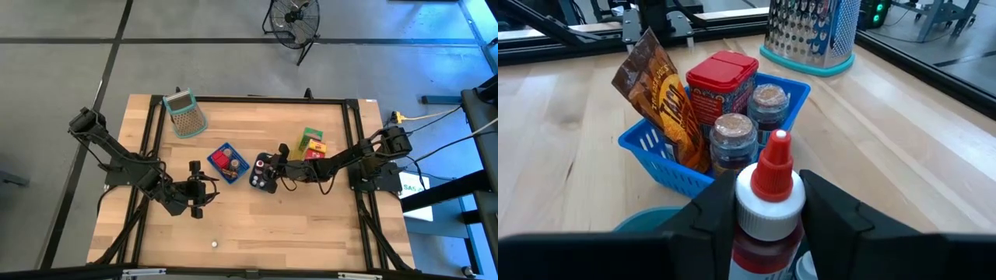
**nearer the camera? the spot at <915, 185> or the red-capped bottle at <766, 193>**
The red-capped bottle at <766, 193>.

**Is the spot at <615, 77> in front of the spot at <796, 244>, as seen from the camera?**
No.

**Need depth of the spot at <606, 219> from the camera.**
About 20.7 cm.

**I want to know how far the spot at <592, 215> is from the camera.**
About 21.0 cm.

